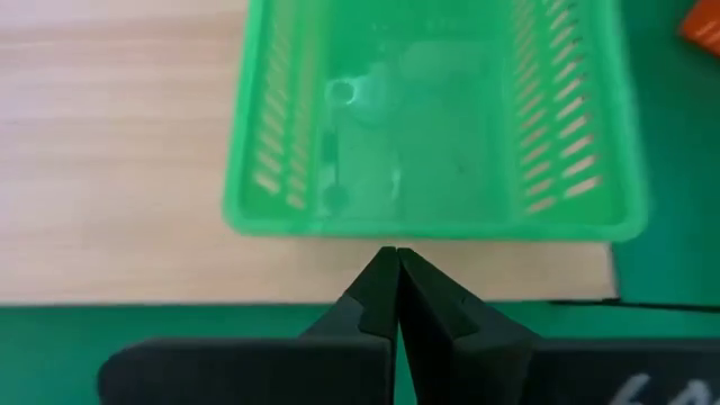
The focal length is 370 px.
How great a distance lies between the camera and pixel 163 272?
0.153 m

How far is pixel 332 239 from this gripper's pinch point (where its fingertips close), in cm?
5.0

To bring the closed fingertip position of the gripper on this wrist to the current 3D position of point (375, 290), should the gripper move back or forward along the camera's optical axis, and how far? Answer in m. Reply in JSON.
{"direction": "back", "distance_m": 0.033}

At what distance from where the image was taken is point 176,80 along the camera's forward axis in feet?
0.586

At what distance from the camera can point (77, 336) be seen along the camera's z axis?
0.630ft

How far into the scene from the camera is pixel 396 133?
165mm

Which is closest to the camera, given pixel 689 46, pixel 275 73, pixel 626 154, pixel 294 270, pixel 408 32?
pixel 626 154

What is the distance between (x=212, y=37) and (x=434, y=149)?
0.416ft

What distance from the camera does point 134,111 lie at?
175 mm

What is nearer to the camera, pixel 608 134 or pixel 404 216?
pixel 608 134

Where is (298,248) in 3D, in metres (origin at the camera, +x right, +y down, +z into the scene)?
(-0.027, 0.018, 0.153)

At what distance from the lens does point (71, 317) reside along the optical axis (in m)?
0.194

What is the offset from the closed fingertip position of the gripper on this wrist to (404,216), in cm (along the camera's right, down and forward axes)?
(0.7, -1.5, 4.5)

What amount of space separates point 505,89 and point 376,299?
13.4 cm

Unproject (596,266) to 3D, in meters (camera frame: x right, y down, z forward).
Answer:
(0.094, 0.024, 0.145)

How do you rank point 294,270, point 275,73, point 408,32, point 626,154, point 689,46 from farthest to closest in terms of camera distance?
1. point 689,46
2. point 408,32
3. point 294,270
4. point 275,73
5. point 626,154

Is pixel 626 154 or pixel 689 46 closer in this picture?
pixel 626 154

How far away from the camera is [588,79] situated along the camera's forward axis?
114 millimetres

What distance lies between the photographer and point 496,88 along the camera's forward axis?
0.168 meters

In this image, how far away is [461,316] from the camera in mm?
65

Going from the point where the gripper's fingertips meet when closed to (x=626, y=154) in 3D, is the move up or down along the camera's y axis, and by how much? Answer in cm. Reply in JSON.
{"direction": "up", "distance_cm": 3.3}

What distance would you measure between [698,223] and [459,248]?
0.136 m

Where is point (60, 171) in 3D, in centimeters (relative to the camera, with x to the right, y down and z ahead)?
(-14.1, -1.6, 16.8)

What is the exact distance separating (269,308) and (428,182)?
10.3cm

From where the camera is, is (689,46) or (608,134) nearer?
(608,134)

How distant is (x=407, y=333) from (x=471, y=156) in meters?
0.097

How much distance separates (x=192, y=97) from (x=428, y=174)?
0.390 feet
